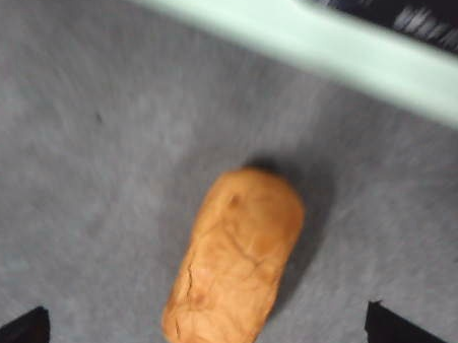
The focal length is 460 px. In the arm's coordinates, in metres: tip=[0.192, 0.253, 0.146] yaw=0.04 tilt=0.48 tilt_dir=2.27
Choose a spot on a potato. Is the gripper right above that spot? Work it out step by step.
Potato: pixel (235, 262)
Going straight down, the gripper lands at: (261, 281)
Error right in the image ≈ -0.012 m
Error up in the image ≈ 0.008 m
Image right, in the arm's axes = (cos(yaw), sin(yaw)) = (cos(0.04), sin(0.04)) = (0.999, 0.040)
Image up, in the arm's axes = (-sin(yaw), cos(yaw)) = (-0.040, 0.999)
Move = error right · image right + error up · image up = -0.012 · (0.999, 0.040) + 0.008 · (-0.040, 0.999) = (-0.012, 0.008) m
New position = tip + move = (0.192, 0.253) + (-0.012, 0.008) = (0.180, 0.261) m
Length of the move = √((-0.012)² + 0.008²) = 0.014 m
Lined up (within 0.02 m)? 0.014 < 0.02, so yes
